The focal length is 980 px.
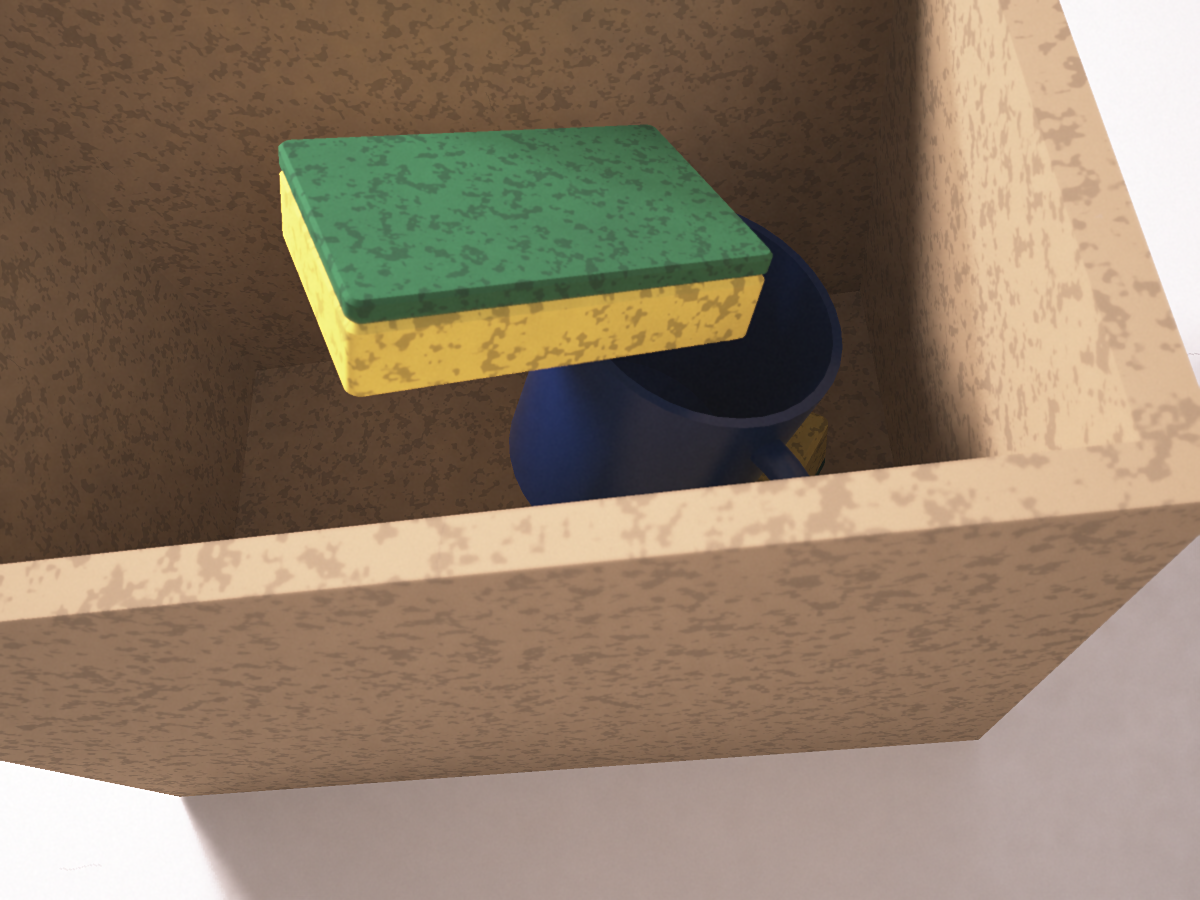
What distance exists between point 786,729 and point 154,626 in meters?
0.196

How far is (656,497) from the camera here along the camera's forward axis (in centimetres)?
16.0

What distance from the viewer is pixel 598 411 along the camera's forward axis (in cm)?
26.9

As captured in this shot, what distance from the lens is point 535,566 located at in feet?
0.521

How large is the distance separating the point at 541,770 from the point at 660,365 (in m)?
0.156

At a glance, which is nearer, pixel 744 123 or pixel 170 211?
pixel 744 123

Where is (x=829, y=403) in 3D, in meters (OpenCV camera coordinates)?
(0.094, -0.019, 0.401)

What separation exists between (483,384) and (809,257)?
0.150 m

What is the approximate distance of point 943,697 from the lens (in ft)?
0.885

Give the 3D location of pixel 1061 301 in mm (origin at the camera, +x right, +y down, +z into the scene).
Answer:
(84, -27, 178)

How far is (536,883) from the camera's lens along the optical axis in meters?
0.344

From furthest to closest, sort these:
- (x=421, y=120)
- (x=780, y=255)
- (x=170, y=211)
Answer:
(x=170, y=211) > (x=421, y=120) > (x=780, y=255)

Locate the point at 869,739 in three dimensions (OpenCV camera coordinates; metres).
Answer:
(0.091, 0.098, 0.329)

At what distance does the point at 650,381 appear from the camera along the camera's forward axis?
36.1cm

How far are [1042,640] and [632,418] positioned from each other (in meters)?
0.112

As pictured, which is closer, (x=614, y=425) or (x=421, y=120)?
(x=614, y=425)

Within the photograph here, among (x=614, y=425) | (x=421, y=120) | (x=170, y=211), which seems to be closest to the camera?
(x=614, y=425)

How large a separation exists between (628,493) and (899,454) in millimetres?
133

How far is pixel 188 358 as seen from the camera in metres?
0.402

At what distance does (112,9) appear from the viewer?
28.0 centimetres

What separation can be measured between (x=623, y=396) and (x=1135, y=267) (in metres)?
0.127

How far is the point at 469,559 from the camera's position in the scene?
161 mm
